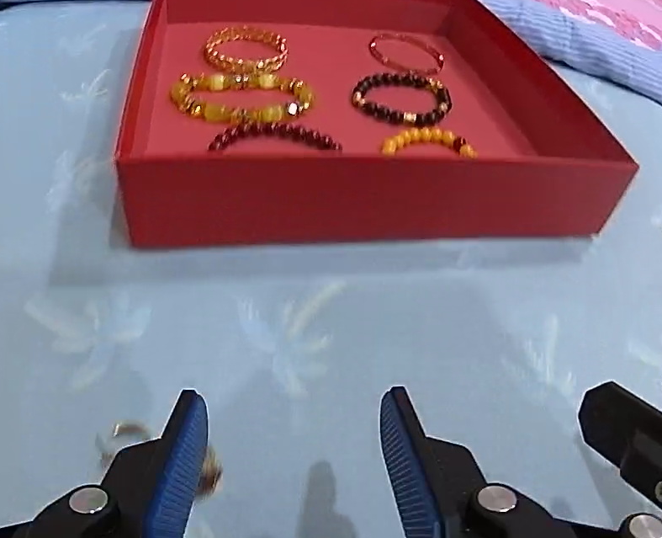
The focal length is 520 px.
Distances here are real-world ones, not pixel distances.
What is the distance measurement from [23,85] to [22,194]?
0.115 m

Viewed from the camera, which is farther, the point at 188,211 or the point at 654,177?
the point at 654,177

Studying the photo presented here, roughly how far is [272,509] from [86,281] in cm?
11.6

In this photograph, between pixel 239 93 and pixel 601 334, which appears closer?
pixel 601 334

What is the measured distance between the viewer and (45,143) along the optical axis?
245 mm

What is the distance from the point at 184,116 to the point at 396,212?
13.7cm

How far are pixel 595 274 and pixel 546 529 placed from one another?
20.6 cm

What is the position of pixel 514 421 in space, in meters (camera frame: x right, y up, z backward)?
(0.071, -0.058, -0.184)

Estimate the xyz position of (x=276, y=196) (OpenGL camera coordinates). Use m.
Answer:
(-0.021, 0.028, -0.196)

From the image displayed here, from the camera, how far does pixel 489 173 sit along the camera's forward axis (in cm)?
20.7

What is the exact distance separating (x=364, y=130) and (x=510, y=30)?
14.2cm

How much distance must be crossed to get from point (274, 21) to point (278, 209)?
0.777ft

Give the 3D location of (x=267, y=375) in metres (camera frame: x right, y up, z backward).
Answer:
(-0.022, -0.038, -0.182)

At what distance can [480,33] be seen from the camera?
0.357 m

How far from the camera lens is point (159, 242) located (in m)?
0.205

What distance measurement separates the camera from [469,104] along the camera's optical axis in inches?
13.02

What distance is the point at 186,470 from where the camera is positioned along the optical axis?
9.7 centimetres

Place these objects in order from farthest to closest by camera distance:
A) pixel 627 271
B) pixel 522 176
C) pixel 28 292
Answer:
pixel 627 271, pixel 522 176, pixel 28 292

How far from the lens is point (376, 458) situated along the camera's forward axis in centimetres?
16.8

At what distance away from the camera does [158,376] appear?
0.569 feet

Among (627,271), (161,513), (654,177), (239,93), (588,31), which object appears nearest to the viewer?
(161,513)

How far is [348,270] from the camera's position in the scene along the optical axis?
0.219 m
